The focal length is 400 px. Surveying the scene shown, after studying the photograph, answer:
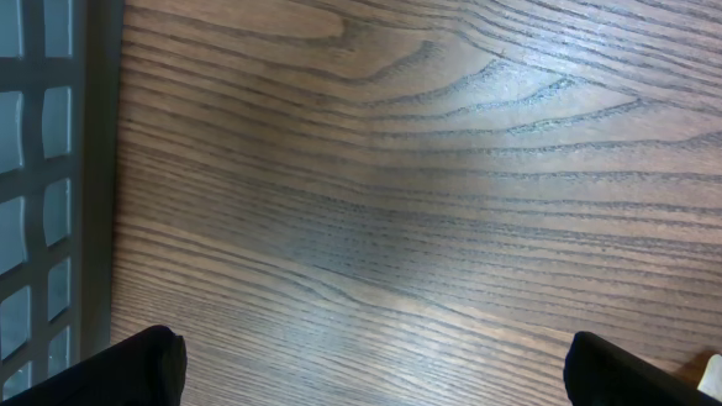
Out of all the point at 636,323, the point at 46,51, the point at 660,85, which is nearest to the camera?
the point at 46,51

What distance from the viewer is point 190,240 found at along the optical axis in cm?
21.8

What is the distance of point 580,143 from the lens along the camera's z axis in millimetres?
177

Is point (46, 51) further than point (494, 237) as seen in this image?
No

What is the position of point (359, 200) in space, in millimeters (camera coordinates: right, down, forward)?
(-1, -1, 199)

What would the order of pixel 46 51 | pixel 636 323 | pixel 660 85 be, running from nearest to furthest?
1. pixel 46 51
2. pixel 660 85
3. pixel 636 323

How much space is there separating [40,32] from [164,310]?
15.6cm

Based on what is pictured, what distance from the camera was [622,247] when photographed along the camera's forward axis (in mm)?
189

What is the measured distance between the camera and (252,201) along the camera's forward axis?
0.676 ft

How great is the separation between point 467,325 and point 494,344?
0.019m

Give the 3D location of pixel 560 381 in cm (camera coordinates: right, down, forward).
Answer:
(11.0, 9.9, 21.5)

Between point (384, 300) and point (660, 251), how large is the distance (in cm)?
13.7

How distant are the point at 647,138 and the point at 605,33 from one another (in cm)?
5.0

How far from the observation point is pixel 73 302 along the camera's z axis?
0.607 ft

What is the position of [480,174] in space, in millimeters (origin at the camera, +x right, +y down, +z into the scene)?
(56, -13, 187)

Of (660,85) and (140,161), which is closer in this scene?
(660,85)

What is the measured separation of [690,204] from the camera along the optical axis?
17.9 centimetres

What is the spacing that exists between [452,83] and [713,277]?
15.8 centimetres

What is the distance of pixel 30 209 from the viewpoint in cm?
14.5

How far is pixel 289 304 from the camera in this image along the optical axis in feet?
0.728

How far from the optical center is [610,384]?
0.077 m

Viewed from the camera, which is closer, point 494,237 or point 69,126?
point 69,126

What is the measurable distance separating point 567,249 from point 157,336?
17.9 centimetres
